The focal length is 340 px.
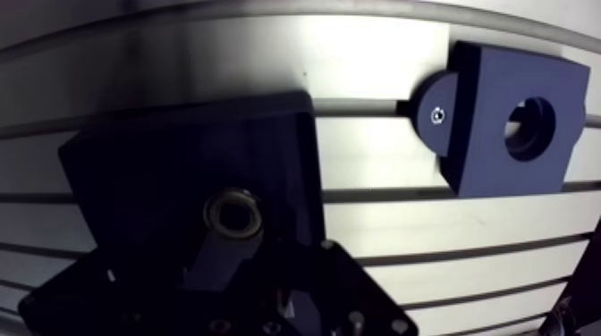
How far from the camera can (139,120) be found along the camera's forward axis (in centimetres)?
15.2

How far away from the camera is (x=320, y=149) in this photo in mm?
174

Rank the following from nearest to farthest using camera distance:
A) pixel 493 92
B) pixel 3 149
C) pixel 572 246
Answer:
pixel 493 92 < pixel 3 149 < pixel 572 246

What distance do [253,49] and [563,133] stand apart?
166 millimetres

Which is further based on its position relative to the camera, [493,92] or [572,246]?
[572,246]

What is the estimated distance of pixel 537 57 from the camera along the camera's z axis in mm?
124

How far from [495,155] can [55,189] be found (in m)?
0.259

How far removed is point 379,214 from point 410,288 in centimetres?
7.3

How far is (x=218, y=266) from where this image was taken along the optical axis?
0.201 metres

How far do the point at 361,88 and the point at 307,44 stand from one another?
0.110 feet

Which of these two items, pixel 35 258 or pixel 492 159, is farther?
pixel 35 258

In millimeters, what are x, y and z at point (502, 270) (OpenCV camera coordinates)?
(156, 71, 220)

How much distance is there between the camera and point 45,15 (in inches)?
5.22

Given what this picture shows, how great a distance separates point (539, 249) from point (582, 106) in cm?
12.9

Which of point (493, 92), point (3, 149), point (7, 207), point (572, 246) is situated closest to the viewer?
point (493, 92)

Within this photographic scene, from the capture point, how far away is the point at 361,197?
0.191 m

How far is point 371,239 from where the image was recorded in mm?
201

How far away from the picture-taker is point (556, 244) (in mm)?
214

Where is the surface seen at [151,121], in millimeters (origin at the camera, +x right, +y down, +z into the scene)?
(-69, -27, 150)

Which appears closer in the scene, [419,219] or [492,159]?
[492,159]

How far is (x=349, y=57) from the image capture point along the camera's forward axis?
5.96 inches

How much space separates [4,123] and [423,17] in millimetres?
256

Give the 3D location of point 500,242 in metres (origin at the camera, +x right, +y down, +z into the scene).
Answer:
(0.142, 0.046, 0.206)
